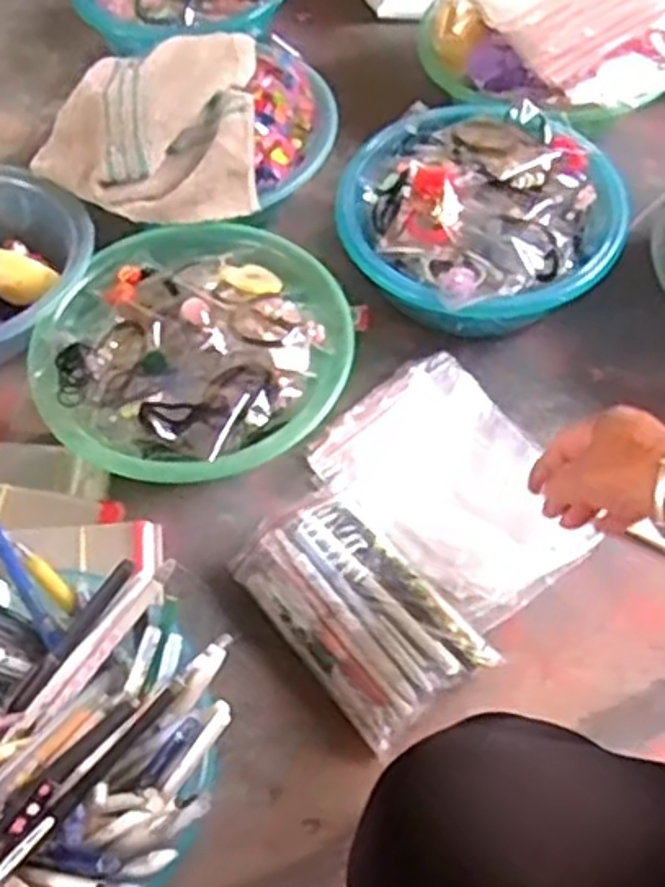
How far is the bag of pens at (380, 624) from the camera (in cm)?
63.7
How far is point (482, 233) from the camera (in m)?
0.725
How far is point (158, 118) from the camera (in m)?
0.783
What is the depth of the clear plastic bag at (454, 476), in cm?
69.5
